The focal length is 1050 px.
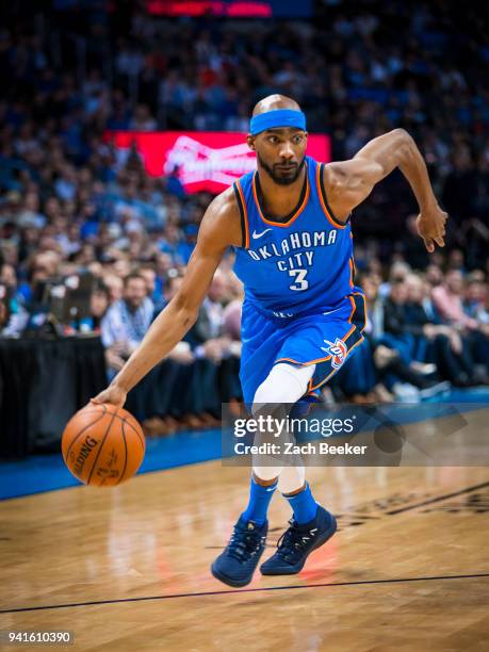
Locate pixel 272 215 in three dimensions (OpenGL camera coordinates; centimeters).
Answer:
(12, 46, -441)

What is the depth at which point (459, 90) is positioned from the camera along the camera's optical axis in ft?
65.6

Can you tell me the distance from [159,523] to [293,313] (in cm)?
191

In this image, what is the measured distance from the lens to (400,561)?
192 inches

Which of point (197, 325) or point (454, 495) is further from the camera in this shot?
point (197, 325)

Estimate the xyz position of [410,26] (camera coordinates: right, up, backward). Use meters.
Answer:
(3.34, 6.03, -21.11)

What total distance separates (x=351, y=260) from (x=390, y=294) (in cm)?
813

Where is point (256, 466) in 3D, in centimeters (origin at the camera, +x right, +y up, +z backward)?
(5, -59, -441)

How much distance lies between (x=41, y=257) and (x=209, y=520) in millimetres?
4093

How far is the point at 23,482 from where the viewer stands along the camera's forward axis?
7402 mm

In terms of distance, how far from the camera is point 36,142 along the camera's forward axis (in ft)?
46.3

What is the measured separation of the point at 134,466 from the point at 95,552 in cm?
124

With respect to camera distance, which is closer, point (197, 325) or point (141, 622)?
point (141, 622)

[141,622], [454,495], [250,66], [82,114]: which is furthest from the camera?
[250,66]

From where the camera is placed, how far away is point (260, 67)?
18.4m

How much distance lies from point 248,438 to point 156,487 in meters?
2.01

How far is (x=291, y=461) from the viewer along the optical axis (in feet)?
14.8

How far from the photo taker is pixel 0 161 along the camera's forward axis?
1345 centimetres

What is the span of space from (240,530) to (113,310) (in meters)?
5.46

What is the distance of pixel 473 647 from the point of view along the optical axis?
353 cm

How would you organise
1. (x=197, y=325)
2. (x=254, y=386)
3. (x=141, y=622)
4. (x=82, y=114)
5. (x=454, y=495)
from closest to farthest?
(x=141, y=622) → (x=254, y=386) → (x=454, y=495) → (x=197, y=325) → (x=82, y=114)

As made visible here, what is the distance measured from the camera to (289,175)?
14.1 feet

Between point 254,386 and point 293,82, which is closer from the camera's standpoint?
point 254,386
